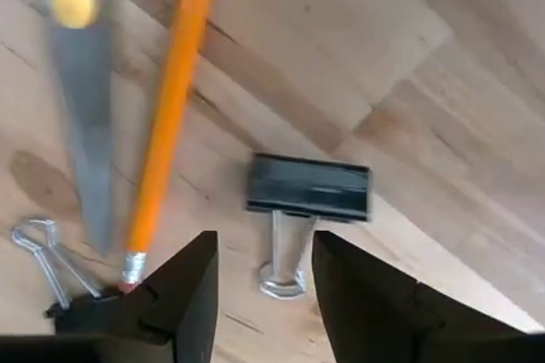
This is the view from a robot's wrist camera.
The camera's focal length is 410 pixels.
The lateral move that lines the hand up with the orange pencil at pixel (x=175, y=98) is 2.6 cm to the left.
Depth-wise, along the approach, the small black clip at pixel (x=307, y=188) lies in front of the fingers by 1.2 cm.
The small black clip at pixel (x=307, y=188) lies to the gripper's right.
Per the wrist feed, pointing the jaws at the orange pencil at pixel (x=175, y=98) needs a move up.
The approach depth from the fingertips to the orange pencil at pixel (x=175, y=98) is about 1.3 cm.
